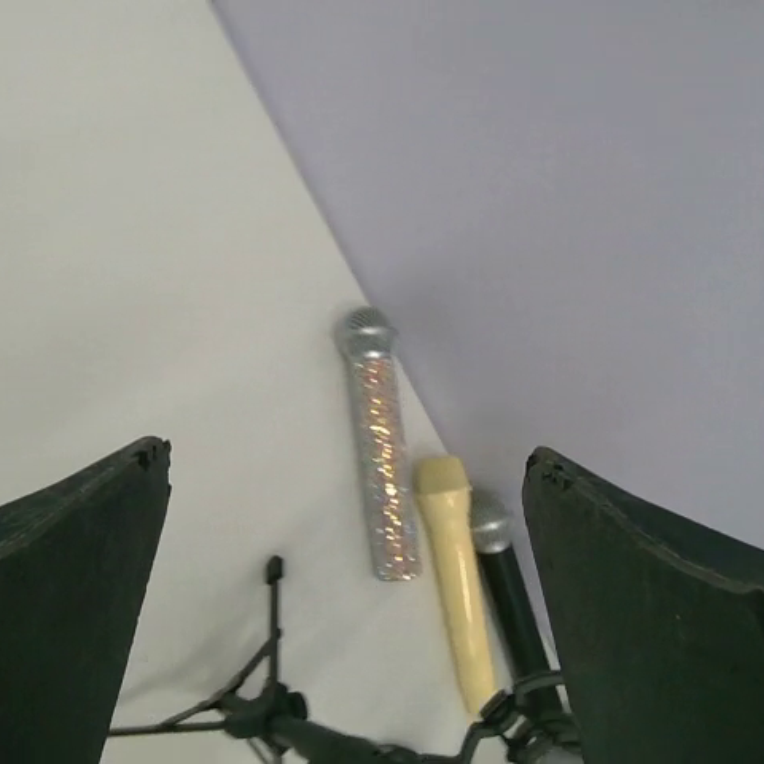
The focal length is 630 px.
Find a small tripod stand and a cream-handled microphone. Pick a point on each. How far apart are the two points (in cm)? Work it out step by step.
Small tripod stand: at (272, 720), depth ≈ 35.9 cm
Cream-handled microphone: at (441, 486), depth ≈ 53.8 cm
Offset in the image plane ≈ 16.2 cm
Depth offset = 53.8 − 35.9 = 17.9 cm
Distance = √(offset in the image plane² + depth offset²) = √(16.2² + 17.9²) = 24.1 cm
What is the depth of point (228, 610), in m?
0.445
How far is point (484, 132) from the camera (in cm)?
43.5
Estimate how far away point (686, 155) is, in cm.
35.6
